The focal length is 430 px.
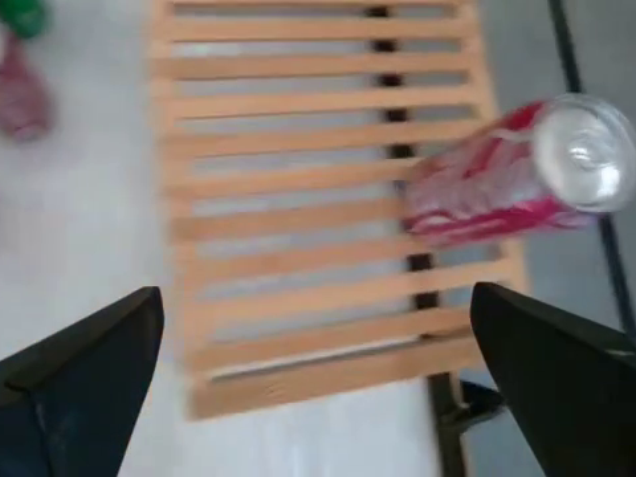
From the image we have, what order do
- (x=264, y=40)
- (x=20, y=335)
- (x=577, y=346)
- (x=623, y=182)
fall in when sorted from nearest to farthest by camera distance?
(x=577, y=346) → (x=623, y=182) → (x=264, y=40) → (x=20, y=335)

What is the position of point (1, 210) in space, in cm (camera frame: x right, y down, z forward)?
(-30.4, -2.8, 38.1)

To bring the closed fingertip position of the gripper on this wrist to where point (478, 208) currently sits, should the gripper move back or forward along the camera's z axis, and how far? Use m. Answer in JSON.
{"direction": "forward", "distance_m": 0.128}

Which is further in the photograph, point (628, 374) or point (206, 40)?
point (206, 40)

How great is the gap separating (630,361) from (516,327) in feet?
0.079

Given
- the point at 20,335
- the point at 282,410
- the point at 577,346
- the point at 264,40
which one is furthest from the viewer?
the point at 282,410

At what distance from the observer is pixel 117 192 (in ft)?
1.365

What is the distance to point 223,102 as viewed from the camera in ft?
0.937

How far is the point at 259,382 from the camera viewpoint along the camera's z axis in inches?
10.39

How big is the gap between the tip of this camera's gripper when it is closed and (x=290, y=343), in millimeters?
171

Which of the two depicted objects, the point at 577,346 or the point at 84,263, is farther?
the point at 84,263

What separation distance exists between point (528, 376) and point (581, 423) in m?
0.013

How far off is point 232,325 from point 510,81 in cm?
154.1

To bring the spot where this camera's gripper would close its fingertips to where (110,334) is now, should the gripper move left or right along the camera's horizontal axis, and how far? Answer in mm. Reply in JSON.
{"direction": "left", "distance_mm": 38}

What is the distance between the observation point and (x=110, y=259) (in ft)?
1.333

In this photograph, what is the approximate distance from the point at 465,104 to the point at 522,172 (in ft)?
0.518

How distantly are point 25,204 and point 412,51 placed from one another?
0.377m

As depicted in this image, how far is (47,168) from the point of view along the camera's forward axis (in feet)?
1.305

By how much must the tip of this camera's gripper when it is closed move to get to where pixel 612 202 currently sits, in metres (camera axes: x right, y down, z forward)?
(0.128, -0.034, 0.088)

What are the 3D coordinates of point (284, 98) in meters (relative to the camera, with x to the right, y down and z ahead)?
(-0.025, -0.098, 0.299)

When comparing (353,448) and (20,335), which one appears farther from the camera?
(353,448)

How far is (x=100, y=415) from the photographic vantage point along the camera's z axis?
7.3 cm

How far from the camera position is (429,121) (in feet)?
1.094

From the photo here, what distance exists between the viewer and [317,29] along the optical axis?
31.3 centimetres

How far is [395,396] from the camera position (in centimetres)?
47.6

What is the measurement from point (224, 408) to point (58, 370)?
213 mm

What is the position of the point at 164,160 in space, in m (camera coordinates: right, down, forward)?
(-0.100, -0.051, 0.271)
